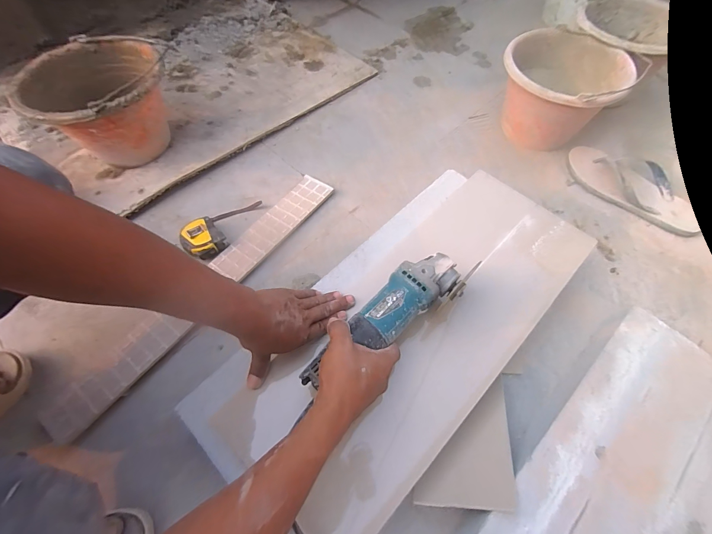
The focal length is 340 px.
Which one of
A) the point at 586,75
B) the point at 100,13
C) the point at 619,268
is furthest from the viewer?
the point at 100,13

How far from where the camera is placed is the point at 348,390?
1.141 ft

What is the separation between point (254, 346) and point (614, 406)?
0.470 metres

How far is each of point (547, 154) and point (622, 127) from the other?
0.705 ft

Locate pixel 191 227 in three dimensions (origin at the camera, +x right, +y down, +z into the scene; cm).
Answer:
(-30.5, -7.3, 63.5)

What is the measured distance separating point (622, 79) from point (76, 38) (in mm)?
1075

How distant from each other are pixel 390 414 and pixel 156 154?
697mm

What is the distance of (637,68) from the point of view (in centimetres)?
68.8

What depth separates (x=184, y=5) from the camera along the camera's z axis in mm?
1019

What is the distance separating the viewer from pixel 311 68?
92.2 cm

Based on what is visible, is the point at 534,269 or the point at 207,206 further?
the point at 207,206

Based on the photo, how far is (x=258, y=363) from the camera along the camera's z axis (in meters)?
0.444

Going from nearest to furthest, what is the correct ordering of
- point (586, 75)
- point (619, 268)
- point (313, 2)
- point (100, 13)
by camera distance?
point (619, 268)
point (586, 75)
point (100, 13)
point (313, 2)

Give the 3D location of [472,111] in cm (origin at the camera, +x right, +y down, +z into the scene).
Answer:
(28.8, -38.5, 84.5)

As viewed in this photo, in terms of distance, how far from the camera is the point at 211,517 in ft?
0.882

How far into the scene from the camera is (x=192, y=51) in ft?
3.068

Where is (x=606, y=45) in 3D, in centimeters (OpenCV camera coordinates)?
(51.7, -45.7, 70.8)

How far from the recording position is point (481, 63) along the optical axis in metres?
0.942

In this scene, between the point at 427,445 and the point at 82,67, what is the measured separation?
92.3cm

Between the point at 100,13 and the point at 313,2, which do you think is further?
the point at 313,2

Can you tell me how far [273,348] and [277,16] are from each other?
1.045 m

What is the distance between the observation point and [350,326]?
0.420 metres
